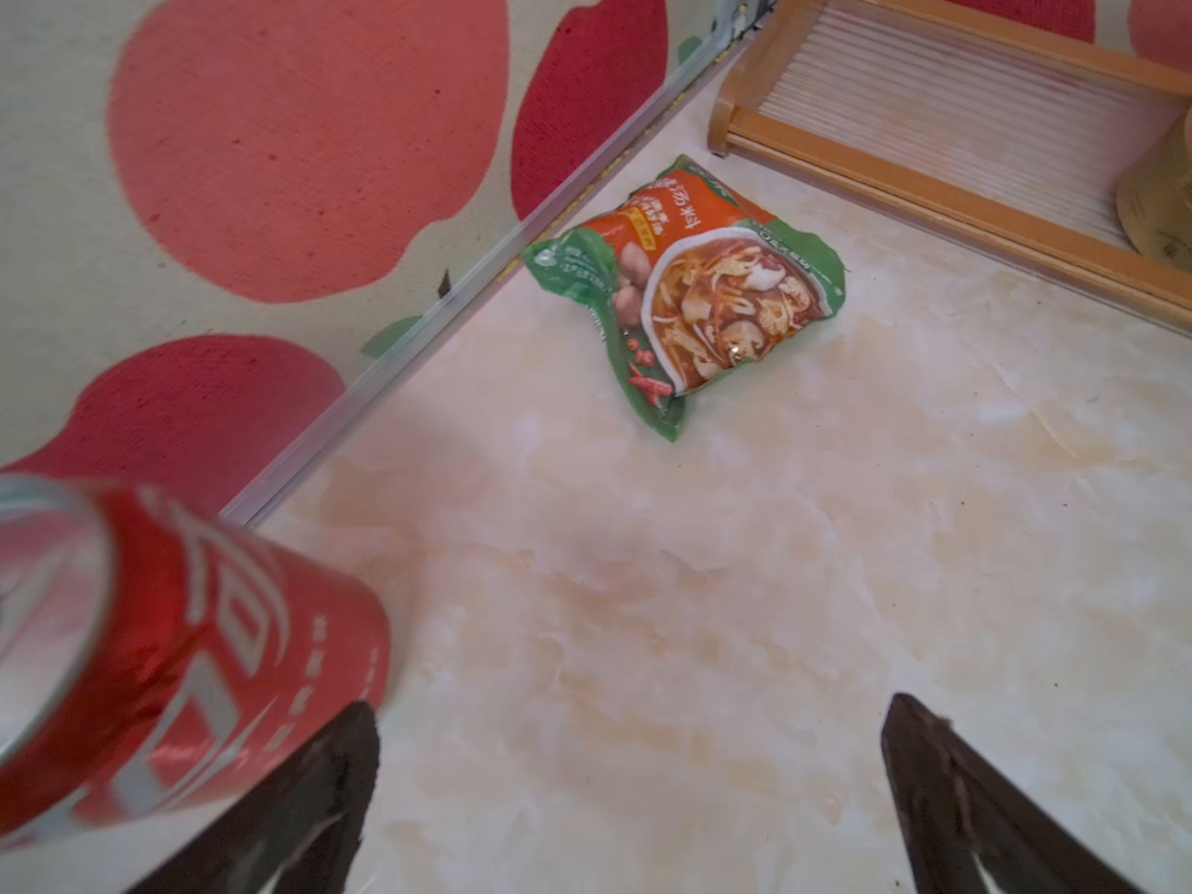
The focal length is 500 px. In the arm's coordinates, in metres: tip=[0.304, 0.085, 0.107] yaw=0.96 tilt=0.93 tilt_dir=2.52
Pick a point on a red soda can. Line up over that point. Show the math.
Red soda can: at (112, 657)
Where the gripper would land: (619, 715)
Error right in the image ≈ -0.089 m
Error up in the image ≈ 0.010 m
Image right, in the arm's axes = (cos(yaw), sin(yaw)) = (cos(0.96), sin(0.96)) = (0.574, 0.819)
Image up, in the arm's axes = (-sin(yaw), cos(yaw)) = (-0.819, 0.574)
Move = error right · image right + error up · image up = -0.089 · (0.574, 0.819) + 0.010 · (-0.819, 0.574) = (-0.059, -0.067) m
New position = tip + move = (0.304, 0.085) + (-0.059, -0.067) = (0.245, 0.018) m
Length of the move = √((-0.059)² + (-0.067)²) = 0.089 m
Lined up to begin with (within 0.02 m)? 0.089 ≥ 0.02, so no
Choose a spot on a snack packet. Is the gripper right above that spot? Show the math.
Snack packet: at (697, 284)
Where the gripper would land: (619, 715)
Error right in the image ≈ 0.037 m
Error up in the image ≈ 0.172 m
Image right, in the arm's axes = (cos(yaw), sin(yaw)) = (cos(0.96), sin(0.96)) = (0.574, 0.819)
Image up, in the arm's axes = (-sin(yaw), cos(yaw)) = (-0.819, 0.574)
Move = error right · image right + error up · image up = 0.037 · (0.574, 0.819) + 0.172 · (-0.819, 0.574) = (-0.120, 0.129) m
New position = tip + move = (0.304, 0.085) + (-0.120, 0.129) = (0.184, 0.214) m
Length of the move = √((-0.120)² + 0.129²) = 0.176 m
Lined up (within 0.02 m)? 0.176 ≥ 0.02, so no
